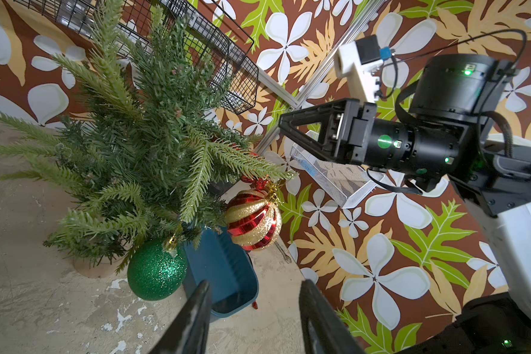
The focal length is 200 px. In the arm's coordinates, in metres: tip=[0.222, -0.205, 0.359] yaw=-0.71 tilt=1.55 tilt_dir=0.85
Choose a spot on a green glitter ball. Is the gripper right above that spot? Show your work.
Green glitter ball: pixel (156, 271)
Where the gripper would land: below the picture
Offset right in the picture: about -0.028 m
Offset up in the picture: about 0.069 m
Picture right, in the arm's axes = (cos(yaw), sin(yaw)) = (cos(-0.71), sin(-0.71)) = (0.758, -0.652)
Picture up, in the arm's axes = (-sin(yaw), cos(yaw)) = (0.652, 0.758)
Move = offset right * picture right + offset up * picture up = -0.028 * (0.758, -0.652) + 0.069 * (0.652, 0.758) = (0.024, 0.071) m
Target = tip + move = (0.222, -0.205) + (0.024, 0.071) = (0.246, -0.134) m
Length of the move = sqrt(0.024^2 + 0.071^2) = 0.075 m
Lined up (within 0.02 m)? 0.075 >= 0.02, so no
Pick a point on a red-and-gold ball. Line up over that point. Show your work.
Red-and-gold ball: pixel (252, 214)
Where the gripper would land: below the picture
Offset right in the picture: about 0.033 m
Offset up in the picture: about 0.131 m
Picture right, in the arm's axes = (cos(yaw), sin(yaw)) = (cos(-0.71), sin(-0.71)) = (0.758, -0.652)
Picture up, in the arm's axes = (-sin(yaw), cos(yaw)) = (0.652, 0.758)
Move = offset right * picture right + offset up * picture up = 0.033 * (0.758, -0.652) + 0.131 * (0.652, 0.758) = (0.110, 0.078) m
Target = tip + move = (0.222, -0.205) + (0.110, 0.078) = (0.332, -0.127) m
Length of the move = sqrt(0.110^2 + 0.078^2) = 0.135 m
Lined up before the move (within 0.02 m)? 0.135 >= 0.02, so no
